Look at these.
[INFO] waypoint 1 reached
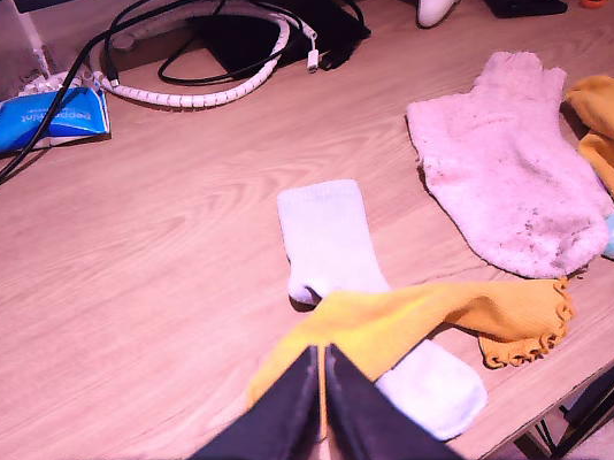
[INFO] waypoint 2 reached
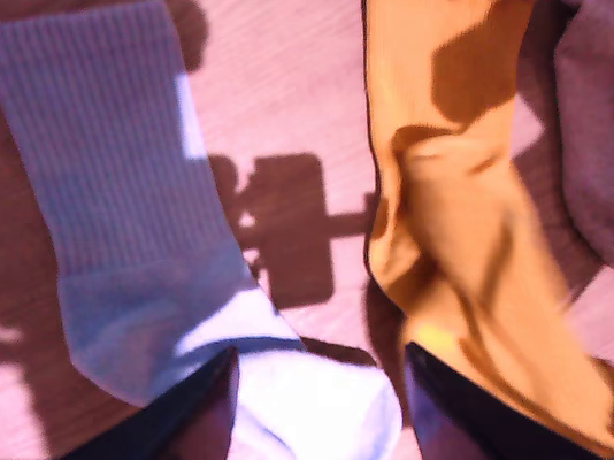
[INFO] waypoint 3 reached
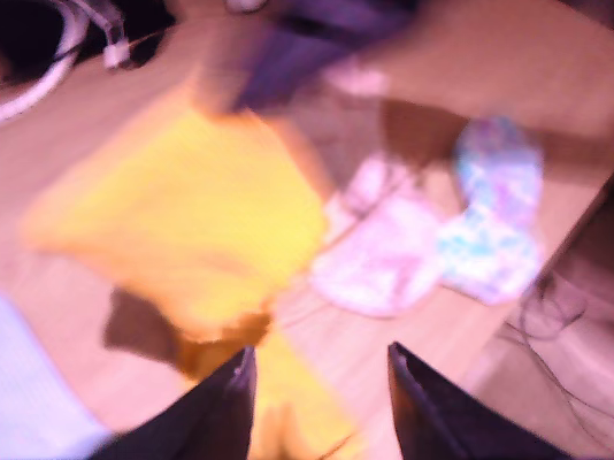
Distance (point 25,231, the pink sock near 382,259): 0.264 m
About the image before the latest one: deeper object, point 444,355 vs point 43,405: Point 444,355
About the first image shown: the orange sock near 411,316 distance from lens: 0.322 m
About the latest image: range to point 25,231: 0.387 m
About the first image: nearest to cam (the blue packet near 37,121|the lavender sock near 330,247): The lavender sock
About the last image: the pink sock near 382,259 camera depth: 0.376 m
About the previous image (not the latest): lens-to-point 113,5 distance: 0.212 m
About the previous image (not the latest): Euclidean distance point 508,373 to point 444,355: 0.029 m
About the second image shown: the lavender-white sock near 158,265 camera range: 0.214 m
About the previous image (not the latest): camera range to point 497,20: 0.262 m
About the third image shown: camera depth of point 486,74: 0.588 m
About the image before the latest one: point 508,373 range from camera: 0.232 m
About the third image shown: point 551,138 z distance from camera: 0.536 m
